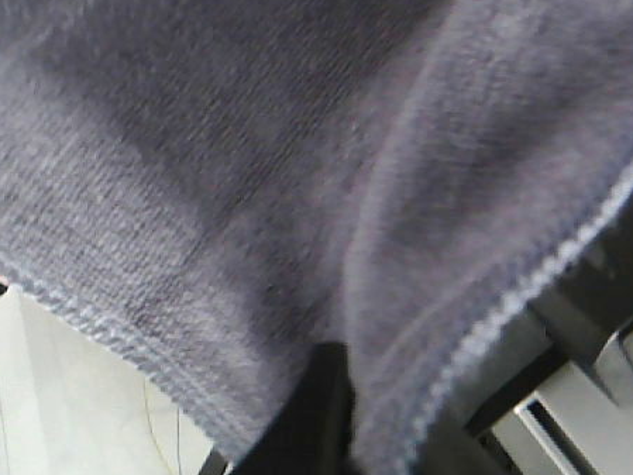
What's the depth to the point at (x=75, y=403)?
~32.7 inches
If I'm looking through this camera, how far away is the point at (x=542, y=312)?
~9.7 inches
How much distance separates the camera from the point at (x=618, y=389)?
~9.2 inches
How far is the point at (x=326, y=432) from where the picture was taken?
~3.5 inches
